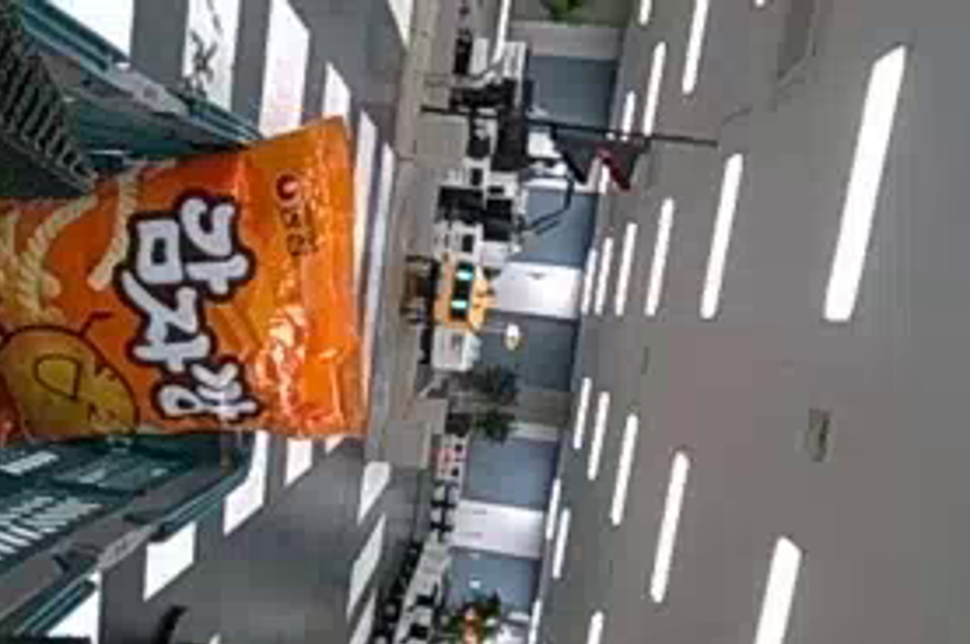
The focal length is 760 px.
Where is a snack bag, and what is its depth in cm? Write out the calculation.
Position in the image: (148, 313)
Edge pixels: (130, 174), (159, 432)
Apparent size = sqrt((159 - 130)^2 + (432 - 174)^2) = 260 px
True size: about 13.4 cm
Distance = focal length * true size / apparent size = 760 * 13.4 / 260 = 39.2 cm
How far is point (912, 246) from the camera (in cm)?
314.0
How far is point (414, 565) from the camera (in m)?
11.724
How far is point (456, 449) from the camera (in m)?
13.518
